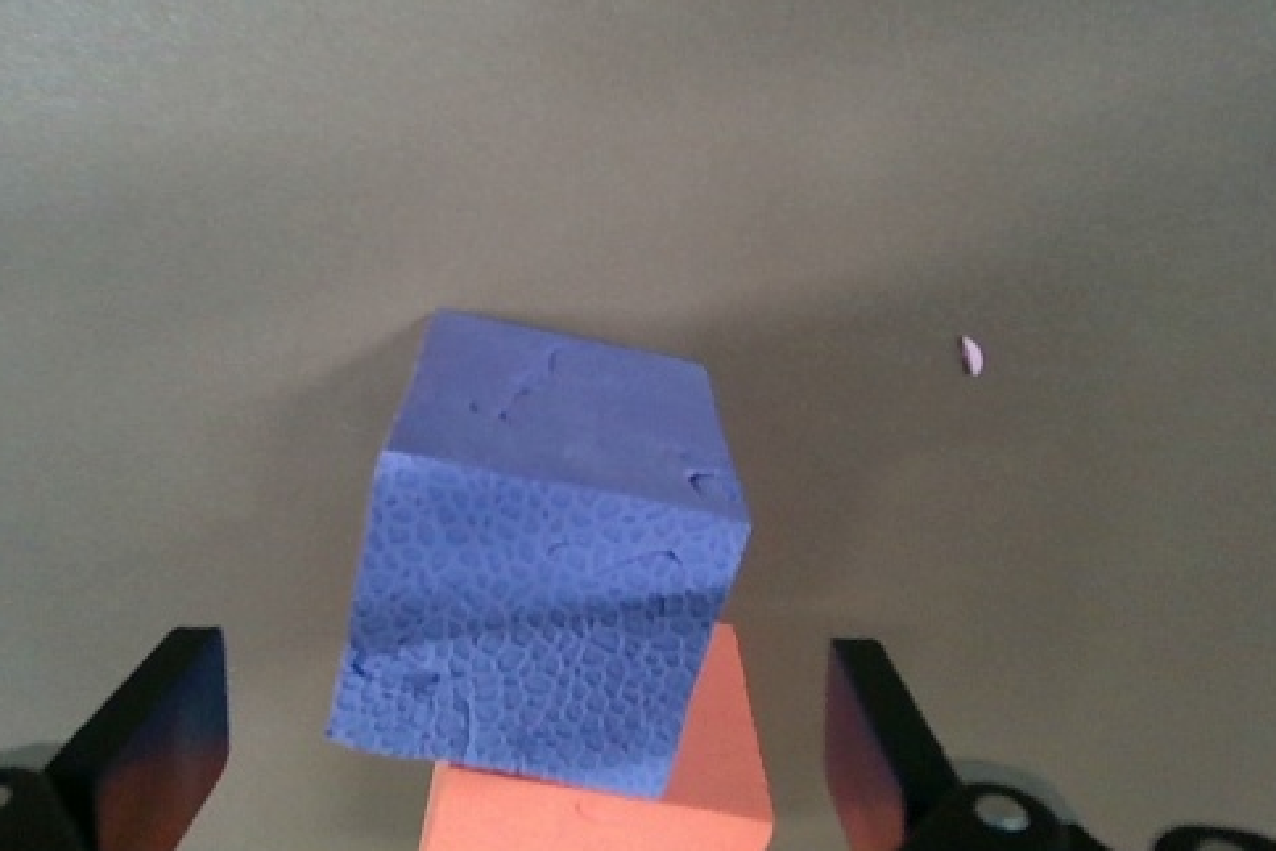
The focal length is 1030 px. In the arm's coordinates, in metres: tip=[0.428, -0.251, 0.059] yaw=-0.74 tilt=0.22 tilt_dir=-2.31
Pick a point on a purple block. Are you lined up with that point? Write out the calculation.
Purple block: pixel (541, 567)
Going straight down, the gripper lands at: (528, 667)
Offset right in the picture ≈ 0.002 m
Offset up in the picture ≈ 0.020 m
Picture right, in the arm's axes = (cos(yaw), sin(yaw)) = (cos(-0.74), sin(-0.74)) = (0.738, -0.674)
Picture up, in the arm's axes = (-sin(yaw), cos(yaw)) = (0.674, 0.738)
Move = offset right · picture right + offset up · picture up = 0.002 · (0.738, -0.674) + 0.020 · (0.674, 0.738) = (0.015, 0.013) m
New position = tip + move = (0.428, -0.251) + (0.015, 0.013) = (0.443, -0.238) m
Distance to move = √(0.015² + 0.013²) = 0.01985 m
Lined up (within 0.02 m)? 0.01985 < 0.02, so yes
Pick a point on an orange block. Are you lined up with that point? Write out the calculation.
Orange block: pixel (597, 833)
Going straight down, the gripper lands at: (528, 667)
Offset right in the picture ≈ 0.010 m
Offset up in the picture ≈ -0.039 m
Picture right, in the arm's axes = (cos(yaw), sin(yaw)) = (cos(-0.74), sin(-0.74)) = (0.738, -0.674)
Picture up, in the arm's axes = (-sin(yaw), cos(yaw)) = (0.674, 0.738)
Move = offset right · picture right + offset up · picture up = 0.010 · (0.738, -0.674) + (-0.039) · (0.674, 0.738) = (-0.019, -0.036) m
New position = tip + move = (0.428, -0.251) + (-0.019, -0.036) = (0.409, -0.287) m
Distance to move = √((-0.019)² + (-0.036)²) = 0.041 m
Lined up (within 0.02 m)? 0.041 ≥ 0.02, so no
